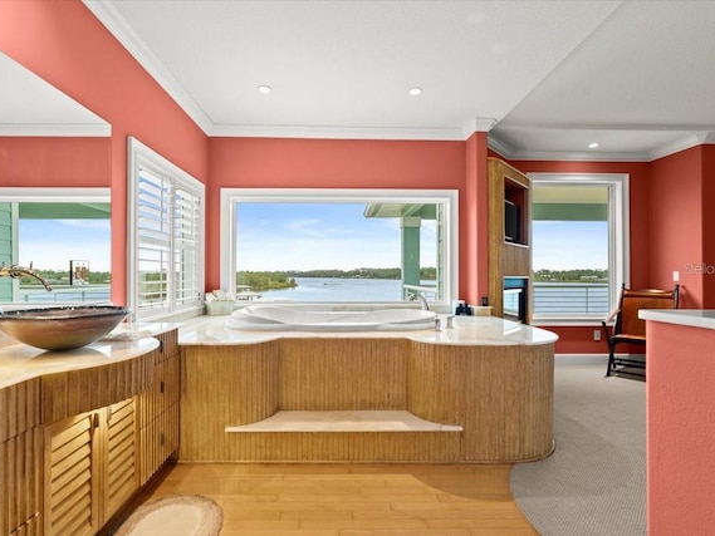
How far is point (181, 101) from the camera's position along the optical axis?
125 inches

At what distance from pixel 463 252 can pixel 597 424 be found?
1.84 metres

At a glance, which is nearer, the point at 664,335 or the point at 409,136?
the point at 664,335

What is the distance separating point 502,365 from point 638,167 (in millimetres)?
3985

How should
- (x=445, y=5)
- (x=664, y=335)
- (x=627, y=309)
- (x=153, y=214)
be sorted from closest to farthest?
(x=664, y=335) < (x=445, y=5) < (x=153, y=214) < (x=627, y=309)

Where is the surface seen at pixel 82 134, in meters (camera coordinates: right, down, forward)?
(-1.41, -0.68, 2.01)

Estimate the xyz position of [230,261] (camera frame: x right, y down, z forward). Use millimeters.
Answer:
(-1291, -64, 4025)

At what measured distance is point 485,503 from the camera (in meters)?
2.04

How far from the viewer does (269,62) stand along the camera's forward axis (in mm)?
2727

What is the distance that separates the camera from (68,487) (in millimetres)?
1420

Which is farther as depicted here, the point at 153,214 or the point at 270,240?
the point at 270,240

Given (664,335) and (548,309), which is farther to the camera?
(548,309)

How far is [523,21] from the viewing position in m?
2.33

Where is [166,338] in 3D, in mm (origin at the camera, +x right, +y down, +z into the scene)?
(-1055, 388, 2176)

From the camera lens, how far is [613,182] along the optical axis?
4.96 m

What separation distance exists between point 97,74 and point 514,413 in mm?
3070

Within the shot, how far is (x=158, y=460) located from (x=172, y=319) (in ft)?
4.30

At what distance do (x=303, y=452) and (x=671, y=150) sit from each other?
5071mm

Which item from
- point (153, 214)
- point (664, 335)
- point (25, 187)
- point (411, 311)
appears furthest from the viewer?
point (411, 311)

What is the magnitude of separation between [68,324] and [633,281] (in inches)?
222

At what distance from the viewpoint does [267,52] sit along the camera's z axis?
2.60 meters

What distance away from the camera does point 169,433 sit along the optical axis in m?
2.22

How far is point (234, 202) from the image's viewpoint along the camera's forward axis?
4057 mm
